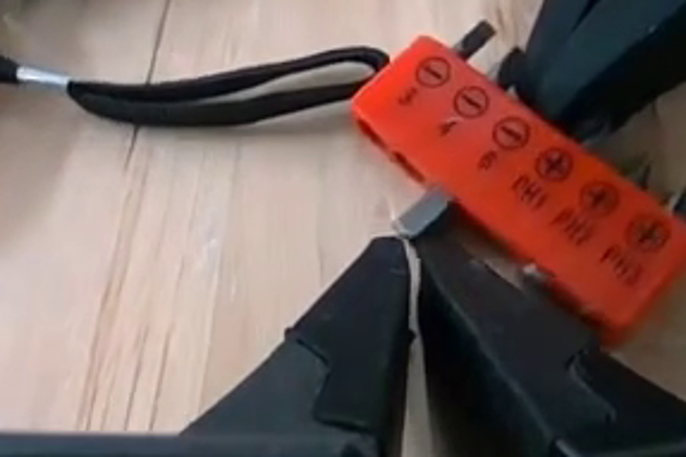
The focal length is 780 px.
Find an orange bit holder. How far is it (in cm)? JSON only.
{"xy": [574, 218], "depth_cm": 10.0}
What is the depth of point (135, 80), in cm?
13.1
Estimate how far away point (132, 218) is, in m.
0.12
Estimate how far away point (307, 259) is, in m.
0.11
